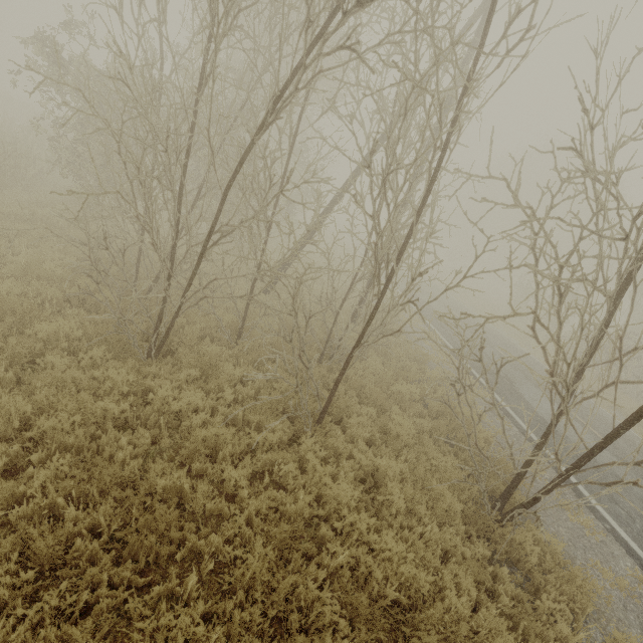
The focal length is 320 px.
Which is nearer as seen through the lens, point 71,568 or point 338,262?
point 71,568

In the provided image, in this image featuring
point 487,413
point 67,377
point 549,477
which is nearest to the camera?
point 67,377

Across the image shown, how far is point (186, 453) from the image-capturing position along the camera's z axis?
4902mm

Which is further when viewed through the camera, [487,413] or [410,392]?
[487,413]

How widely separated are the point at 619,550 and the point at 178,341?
10.3m

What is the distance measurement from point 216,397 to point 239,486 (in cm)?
210

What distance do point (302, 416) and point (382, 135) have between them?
28.6 ft

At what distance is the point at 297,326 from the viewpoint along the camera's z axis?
5227 millimetres

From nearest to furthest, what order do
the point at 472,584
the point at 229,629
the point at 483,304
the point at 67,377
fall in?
1. the point at 229,629
2. the point at 472,584
3. the point at 67,377
4. the point at 483,304

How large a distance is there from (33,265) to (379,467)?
28.6 ft

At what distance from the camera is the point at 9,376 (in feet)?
16.4

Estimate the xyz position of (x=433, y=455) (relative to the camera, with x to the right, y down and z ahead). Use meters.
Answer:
(2.38, 2.85, 6.83)

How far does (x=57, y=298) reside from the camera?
22.8 feet

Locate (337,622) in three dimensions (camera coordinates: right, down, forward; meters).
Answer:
(0.18, 3.55, 3.79)

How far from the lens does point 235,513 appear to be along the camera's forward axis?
15.3 ft

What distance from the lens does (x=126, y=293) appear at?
28.2ft

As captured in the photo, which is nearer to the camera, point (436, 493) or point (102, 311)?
point (436, 493)

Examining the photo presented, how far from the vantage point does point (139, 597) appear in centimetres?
349

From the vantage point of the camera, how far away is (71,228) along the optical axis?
10812 mm

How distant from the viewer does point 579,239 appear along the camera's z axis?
12.5ft

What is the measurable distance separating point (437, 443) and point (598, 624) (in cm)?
358

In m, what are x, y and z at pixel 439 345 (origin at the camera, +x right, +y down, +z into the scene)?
(2.27, 0.45, 6.18)
